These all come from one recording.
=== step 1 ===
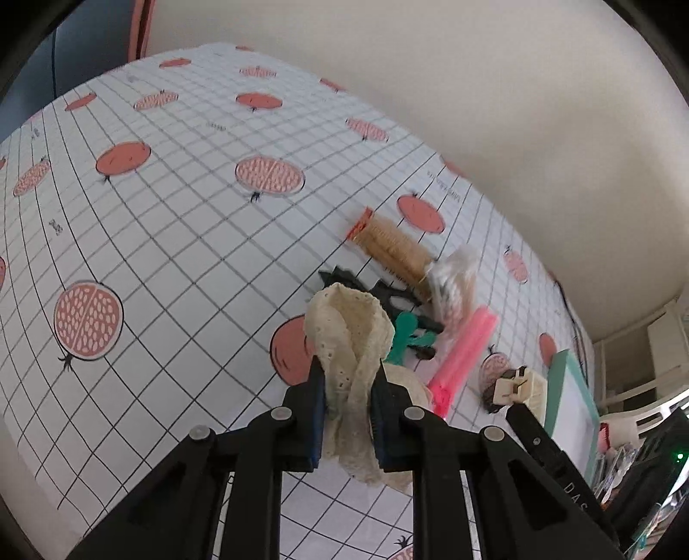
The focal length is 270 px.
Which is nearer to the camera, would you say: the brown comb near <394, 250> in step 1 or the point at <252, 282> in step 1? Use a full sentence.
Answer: Looking at the brown comb near <394, 250> in step 1 and the point at <252, 282> in step 1, the camera sits closer to the point at <252, 282> in step 1.
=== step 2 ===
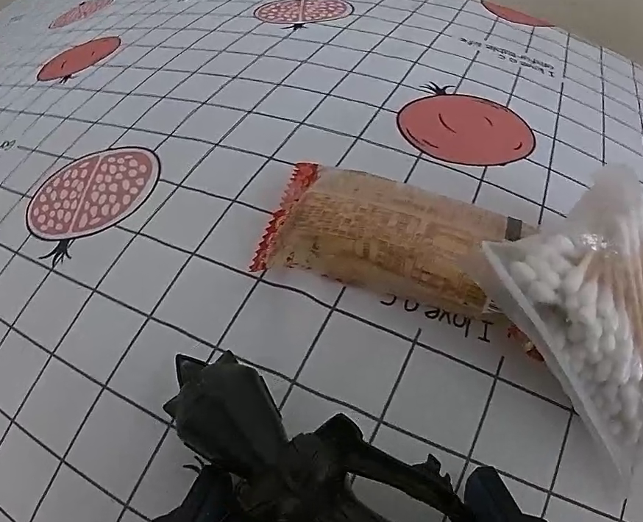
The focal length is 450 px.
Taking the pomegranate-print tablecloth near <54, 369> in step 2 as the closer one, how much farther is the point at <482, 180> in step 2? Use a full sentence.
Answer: The depth of the point at <482, 180> in step 2 exceeds that of the pomegranate-print tablecloth near <54, 369> in step 2 by 1.9 in.
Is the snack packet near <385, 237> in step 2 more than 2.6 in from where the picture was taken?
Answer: yep
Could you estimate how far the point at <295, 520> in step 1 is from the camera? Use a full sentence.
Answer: Judging by eye, the point at <295, 520> in step 1 is 5.0 in from the camera.
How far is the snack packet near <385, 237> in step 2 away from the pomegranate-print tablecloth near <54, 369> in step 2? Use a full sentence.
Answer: Measured in 3D, the distance from the snack packet near <385, 237> in step 2 to the pomegranate-print tablecloth near <54, 369> in step 2 is 4.9 in.
